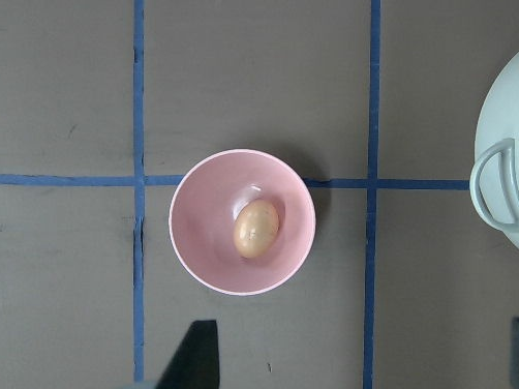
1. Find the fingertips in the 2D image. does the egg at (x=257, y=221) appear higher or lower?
Higher
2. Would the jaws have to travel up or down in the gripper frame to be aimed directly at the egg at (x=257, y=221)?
Down
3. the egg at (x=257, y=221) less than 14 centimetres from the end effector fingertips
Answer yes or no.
No
